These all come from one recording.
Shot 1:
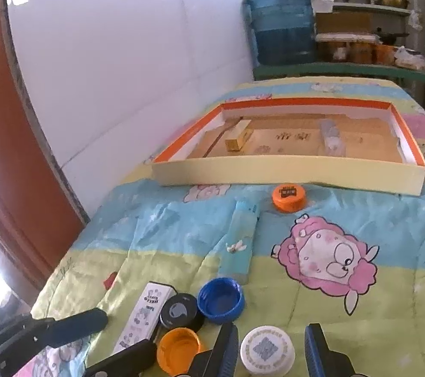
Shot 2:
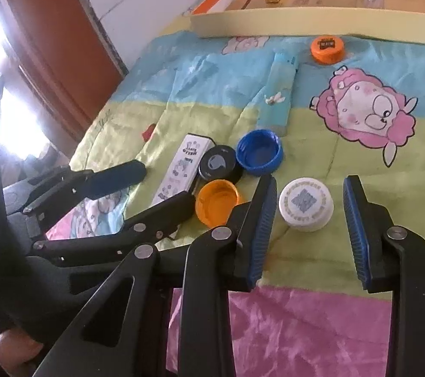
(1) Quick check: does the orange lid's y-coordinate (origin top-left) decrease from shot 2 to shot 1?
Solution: no
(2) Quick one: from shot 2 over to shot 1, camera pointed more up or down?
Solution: up
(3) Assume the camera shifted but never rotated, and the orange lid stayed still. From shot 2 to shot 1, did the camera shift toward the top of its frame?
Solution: yes
